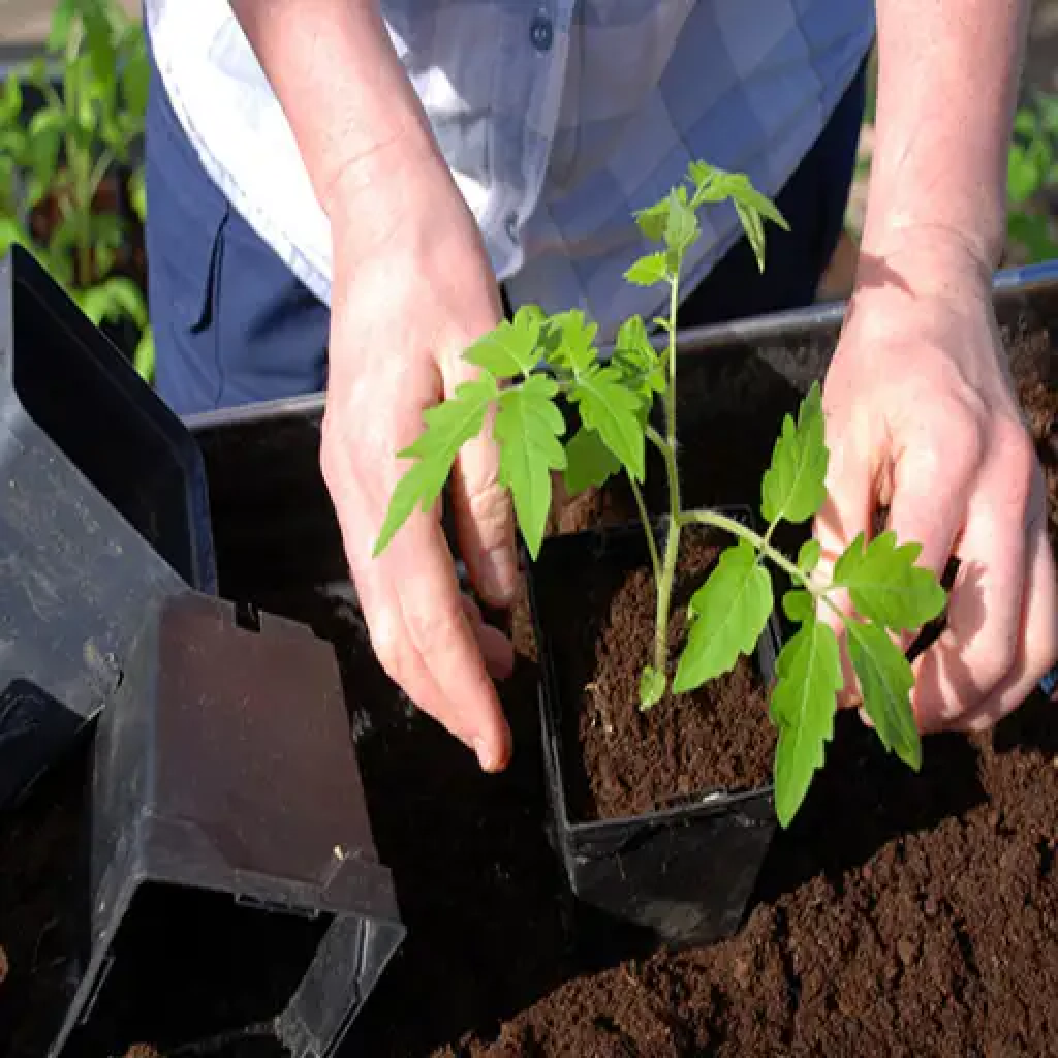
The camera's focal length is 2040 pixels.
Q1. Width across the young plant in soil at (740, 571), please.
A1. Maybe 16.8 cm.

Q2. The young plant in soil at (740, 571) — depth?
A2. I'd estimate 57.4 cm.

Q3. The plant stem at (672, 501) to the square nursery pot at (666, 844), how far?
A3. Close to 11.0 cm.

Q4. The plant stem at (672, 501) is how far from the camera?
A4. It's 61.7 cm away.

